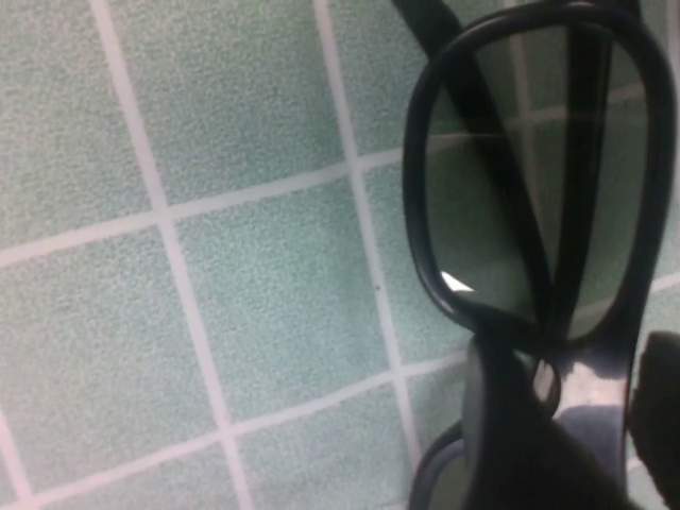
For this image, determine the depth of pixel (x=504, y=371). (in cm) about 10.0 centimetres
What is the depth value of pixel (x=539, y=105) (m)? about 0.143 metres
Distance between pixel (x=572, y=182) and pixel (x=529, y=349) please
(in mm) about 40 millimetres
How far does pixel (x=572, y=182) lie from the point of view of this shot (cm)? about 14.8 centimetres
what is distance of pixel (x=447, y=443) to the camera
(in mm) about 152 millimetres
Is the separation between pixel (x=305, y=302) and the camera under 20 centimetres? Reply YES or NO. YES
